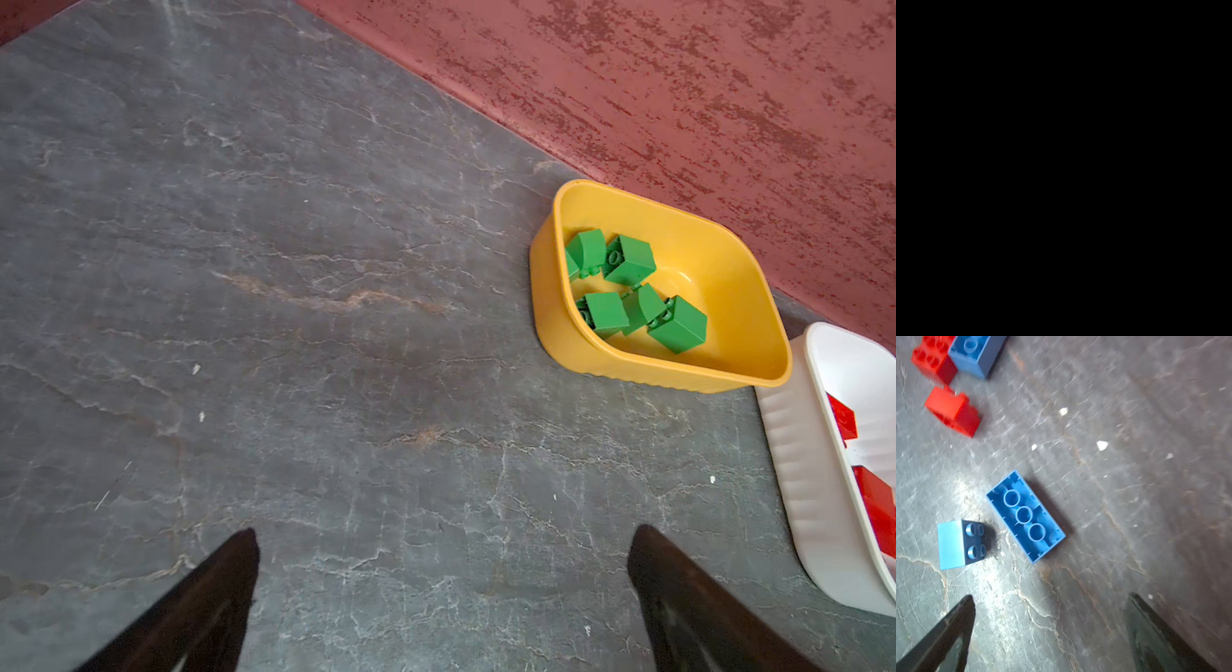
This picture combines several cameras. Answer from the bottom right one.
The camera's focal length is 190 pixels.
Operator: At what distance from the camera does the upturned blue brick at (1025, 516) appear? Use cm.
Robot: Around 15 cm.
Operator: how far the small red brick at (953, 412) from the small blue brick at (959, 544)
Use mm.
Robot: I'd say 101 mm.
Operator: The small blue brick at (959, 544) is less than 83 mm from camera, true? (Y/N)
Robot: N
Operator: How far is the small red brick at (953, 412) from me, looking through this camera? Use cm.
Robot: Depth: 15 cm.
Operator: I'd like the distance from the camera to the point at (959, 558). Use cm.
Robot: The point at (959, 558) sits about 13 cm away.
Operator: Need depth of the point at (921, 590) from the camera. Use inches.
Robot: It's roughly 6 in from the lens.
